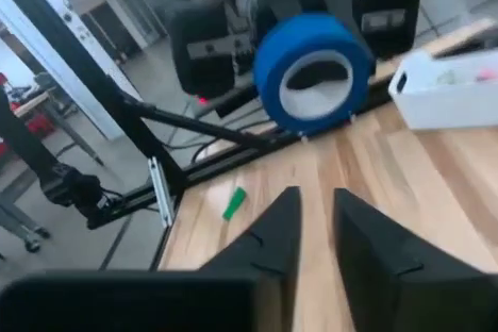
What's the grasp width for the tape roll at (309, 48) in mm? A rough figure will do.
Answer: 63 millimeters.
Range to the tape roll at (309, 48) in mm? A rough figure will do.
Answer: 174 millimeters.
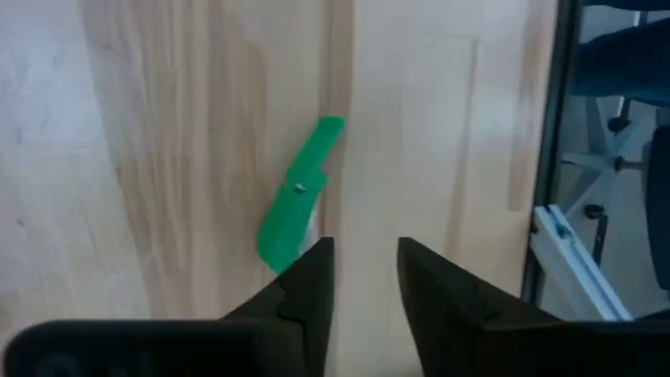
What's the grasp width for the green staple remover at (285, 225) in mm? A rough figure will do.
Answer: 17 millimeters.
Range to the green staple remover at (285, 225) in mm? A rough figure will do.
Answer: 146 millimeters.
